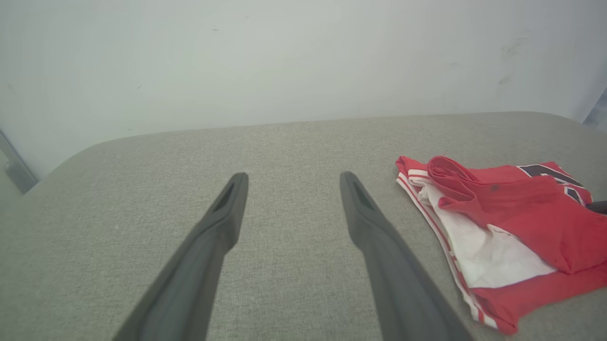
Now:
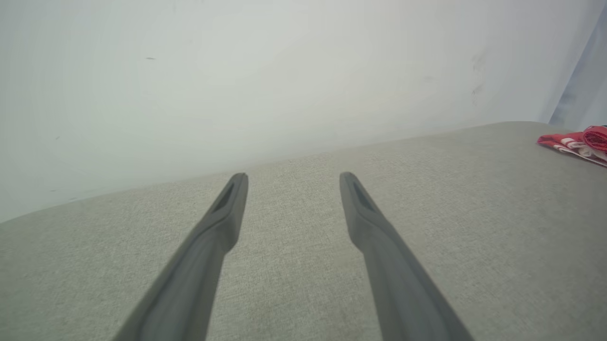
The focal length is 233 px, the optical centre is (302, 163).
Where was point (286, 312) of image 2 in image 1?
[302, 195]
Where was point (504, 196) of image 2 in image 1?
[482, 157]
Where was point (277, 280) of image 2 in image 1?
[298, 181]
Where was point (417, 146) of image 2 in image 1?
[425, 118]
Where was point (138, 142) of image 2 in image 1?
[198, 97]
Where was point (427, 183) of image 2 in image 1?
[421, 143]
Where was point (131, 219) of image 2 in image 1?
[200, 143]
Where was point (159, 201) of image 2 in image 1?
[218, 135]
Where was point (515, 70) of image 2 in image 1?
[547, 65]
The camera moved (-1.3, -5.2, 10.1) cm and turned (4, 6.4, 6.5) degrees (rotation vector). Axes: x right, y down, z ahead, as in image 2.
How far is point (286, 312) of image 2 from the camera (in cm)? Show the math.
Same point in image 1: (302, 195)
Lens distortion: small
Corrected for the turn = (302, 195) rotated by (-4, -6.4, -6.5) degrees = (280, 213)
Disparity in y = 213 - 312 = -99 px
Pixels from centre = 213 - 163 = 50 px
Depth = (focal length * move down - pixels from centre * move ahead) / disparity = (233 * (-5.2) - 50 * 10.1) / (-99) = (-1211.6 - 505) / (-99) = -1716.6 / (-99) = 17.3 cm
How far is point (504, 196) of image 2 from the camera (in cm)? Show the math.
Same point in image 1: (482, 157)
Lens distortion: too large to triangulate
Depth by eye ~ 27.0 cm
